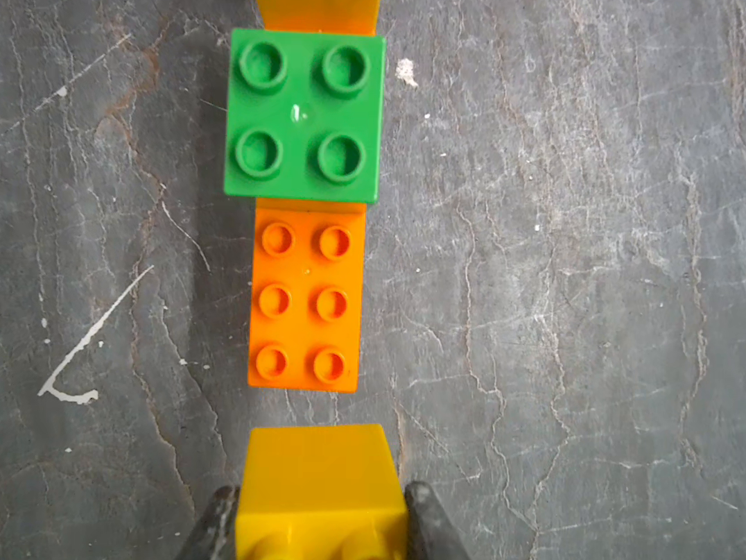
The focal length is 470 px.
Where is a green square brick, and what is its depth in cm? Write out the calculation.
Position in the image: (304, 80)
Edge pixels: (227, 111), (380, 120)
Size in pixels = √((380 - 227)² + (120 - 111)²) = 153 px
Actual size ≈ 3.6 cm
Distance from the camera = focal length × actual size / size in pixels = 470 × 3.6 / 153 = 11.1 cm
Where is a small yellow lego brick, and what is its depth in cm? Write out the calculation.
Position in the image: (322, 511)
Edge pixels: (236, 518), (407, 512)
Size in pixels = √((407 - 236)² + (518 - 512)²) = 171 px
Actual size ≈ 3.0 cm
Distance from the camera = focal length × actual size / size in pixels = 470 × 3.0 / 171 = 8.2 cm
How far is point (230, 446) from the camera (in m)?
0.191
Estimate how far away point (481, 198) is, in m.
0.187
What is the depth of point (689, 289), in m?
0.186
